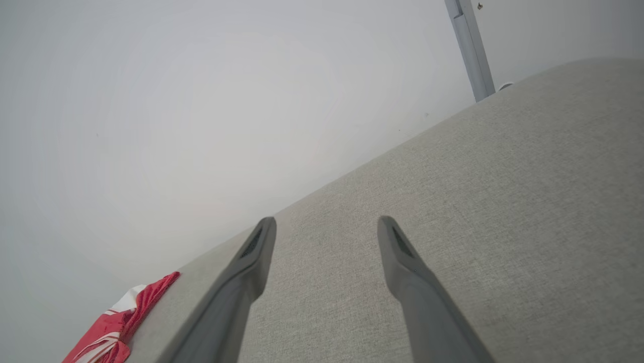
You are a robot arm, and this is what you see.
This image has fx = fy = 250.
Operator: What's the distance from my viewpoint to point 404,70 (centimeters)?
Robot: Around 48.8 centimeters.
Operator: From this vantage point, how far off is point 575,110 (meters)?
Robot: Around 0.248 meters.
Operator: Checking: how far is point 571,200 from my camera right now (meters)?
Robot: Around 0.182 meters.
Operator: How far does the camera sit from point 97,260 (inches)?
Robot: Around 29.9 inches.
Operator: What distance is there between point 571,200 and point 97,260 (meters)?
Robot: Around 1.090 meters.
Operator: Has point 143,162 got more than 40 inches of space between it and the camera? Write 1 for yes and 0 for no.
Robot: 0
